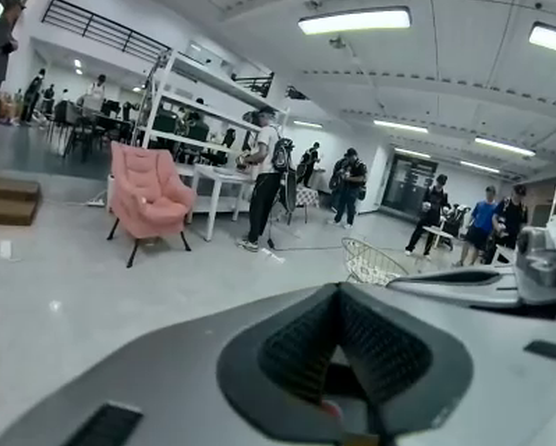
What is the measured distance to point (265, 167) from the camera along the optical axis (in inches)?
89.00

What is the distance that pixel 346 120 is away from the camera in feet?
14.202

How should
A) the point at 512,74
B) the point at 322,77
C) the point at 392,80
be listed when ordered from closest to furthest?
the point at 512,74
the point at 392,80
the point at 322,77

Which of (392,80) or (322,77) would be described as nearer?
(392,80)

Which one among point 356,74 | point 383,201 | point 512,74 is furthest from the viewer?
point 383,201

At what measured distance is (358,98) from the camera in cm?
354.4

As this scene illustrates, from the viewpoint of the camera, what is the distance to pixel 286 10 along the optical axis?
173.0cm

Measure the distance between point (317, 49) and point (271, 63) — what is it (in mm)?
915

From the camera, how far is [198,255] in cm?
205.7

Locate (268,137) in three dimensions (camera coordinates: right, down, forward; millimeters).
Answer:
(-134, -936, 2216)

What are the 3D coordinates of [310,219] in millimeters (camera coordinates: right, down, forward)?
(619, -60, 4113)

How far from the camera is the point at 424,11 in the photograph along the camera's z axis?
993mm

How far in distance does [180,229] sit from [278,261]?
3.379ft

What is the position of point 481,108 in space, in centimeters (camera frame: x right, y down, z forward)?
(315.3, -171.2, 197.3)

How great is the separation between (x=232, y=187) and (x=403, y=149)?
419.0cm

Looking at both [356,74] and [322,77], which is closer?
[356,74]

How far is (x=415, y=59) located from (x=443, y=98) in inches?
42.68

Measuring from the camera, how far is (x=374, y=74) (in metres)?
2.513

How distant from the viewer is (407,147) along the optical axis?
4.299 metres

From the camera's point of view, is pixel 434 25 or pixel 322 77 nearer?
pixel 434 25

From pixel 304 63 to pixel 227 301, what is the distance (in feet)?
12.020

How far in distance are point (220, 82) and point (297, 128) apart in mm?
3402

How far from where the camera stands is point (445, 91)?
1.916 meters
